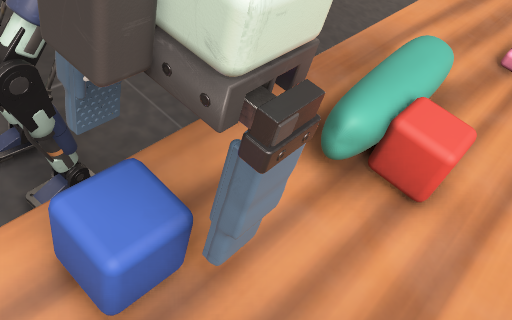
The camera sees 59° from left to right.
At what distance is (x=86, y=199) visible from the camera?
0.20 m

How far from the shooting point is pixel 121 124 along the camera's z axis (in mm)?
1322

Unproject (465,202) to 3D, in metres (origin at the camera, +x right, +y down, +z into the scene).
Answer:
(0.155, 0.031, 0.337)

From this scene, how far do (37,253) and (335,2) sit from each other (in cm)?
217.0

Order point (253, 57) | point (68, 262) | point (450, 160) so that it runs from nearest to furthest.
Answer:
1. point (253, 57)
2. point (68, 262)
3. point (450, 160)

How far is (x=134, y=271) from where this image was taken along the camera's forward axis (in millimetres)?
197

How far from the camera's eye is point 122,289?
7.89 inches

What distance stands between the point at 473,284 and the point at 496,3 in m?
0.48

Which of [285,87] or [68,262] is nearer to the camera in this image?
[285,87]

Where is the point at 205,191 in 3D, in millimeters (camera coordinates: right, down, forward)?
(-32, 20, 286)

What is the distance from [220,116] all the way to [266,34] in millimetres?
29

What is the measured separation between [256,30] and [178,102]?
4.435 feet

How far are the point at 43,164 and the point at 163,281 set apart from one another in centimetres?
105.0

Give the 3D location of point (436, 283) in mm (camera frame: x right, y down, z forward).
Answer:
(111, 76, 281)

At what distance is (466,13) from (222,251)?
20.44 inches

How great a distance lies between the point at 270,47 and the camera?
0.442 feet

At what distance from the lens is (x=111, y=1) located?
0.12m

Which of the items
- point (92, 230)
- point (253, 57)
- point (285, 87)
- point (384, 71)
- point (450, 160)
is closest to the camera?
point (253, 57)

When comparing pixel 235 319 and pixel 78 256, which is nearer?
pixel 78 256

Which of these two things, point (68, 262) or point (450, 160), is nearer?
point (68, 262)

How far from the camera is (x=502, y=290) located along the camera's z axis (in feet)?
0.95

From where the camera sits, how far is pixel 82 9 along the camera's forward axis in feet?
0.41

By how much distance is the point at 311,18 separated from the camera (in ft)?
0.47
